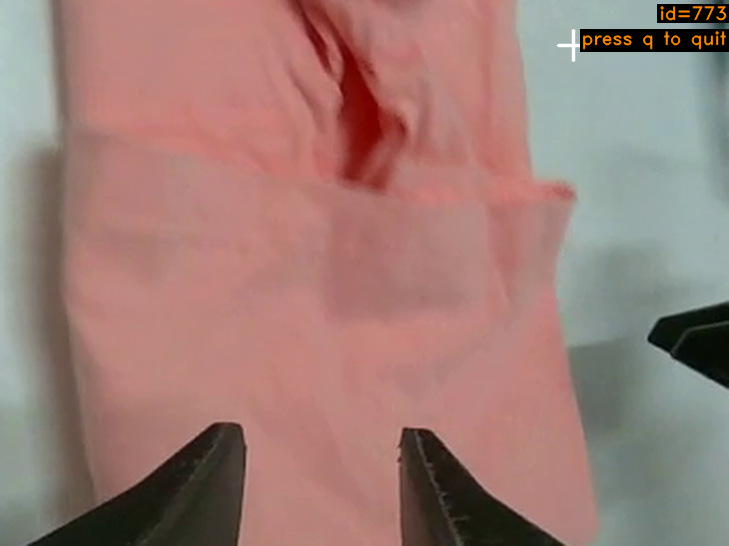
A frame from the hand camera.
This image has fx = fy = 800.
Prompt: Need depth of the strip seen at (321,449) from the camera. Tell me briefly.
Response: 0.267 meters or so.

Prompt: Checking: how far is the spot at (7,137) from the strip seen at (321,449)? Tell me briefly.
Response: About 0.137 meters apart.

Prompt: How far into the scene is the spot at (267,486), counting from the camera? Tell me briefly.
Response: 0.248 meters.

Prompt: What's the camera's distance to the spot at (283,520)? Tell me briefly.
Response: 0.253 meters or so.

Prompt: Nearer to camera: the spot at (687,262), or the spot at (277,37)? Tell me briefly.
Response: The spot at (277,37), it seems.

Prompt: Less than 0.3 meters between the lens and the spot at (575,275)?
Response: No.

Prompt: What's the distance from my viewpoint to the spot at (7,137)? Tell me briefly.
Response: 0.199 meters from the camera.

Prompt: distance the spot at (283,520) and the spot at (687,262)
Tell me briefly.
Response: Approximately 0.352 meters.

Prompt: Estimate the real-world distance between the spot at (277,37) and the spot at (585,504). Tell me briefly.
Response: Just about 0.239 meters.

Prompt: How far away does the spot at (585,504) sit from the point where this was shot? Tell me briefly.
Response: It's roughly 0.355 meters from the lens.

